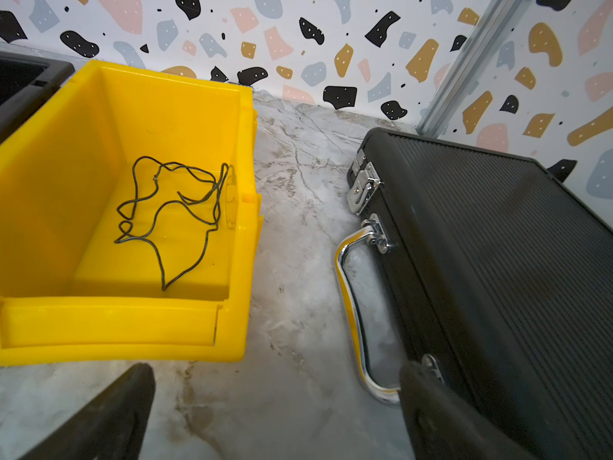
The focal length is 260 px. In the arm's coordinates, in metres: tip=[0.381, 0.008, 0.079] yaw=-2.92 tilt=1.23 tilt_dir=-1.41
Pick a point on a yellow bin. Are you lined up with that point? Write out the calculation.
Yellow bin: at (13, 219)
Where the gripper would land if lowered vertically: (258, 413)
Error right in the image ≈ -0.123 m
Error up in the image ≈ 0.053 m
Image right, in the arm's axes = (cos(yaw), sin(yaw)) = (cos(-2.92), sin(-2.92)) = (-0.976, -0.220)
Image up, in the arm's axes = (-sin(yaw), cos(yaw)) = (0.220, -0.976)
Move = error right * image right + error up * image up = -0.123 * (-0.976, -0.220) + 0.053 * (0.220, -0.976) = (0.132, -0.025) m
Target = tip + move = (0.381, 0.008) + (0.132, -0.025) = (0.513, -0.017) m
Distance to move = sqrt(0.132^2 + (-0.025)^2) = 0.134 m
Lined up (within 0.02 m)? 0.134 >= 0.02, so no
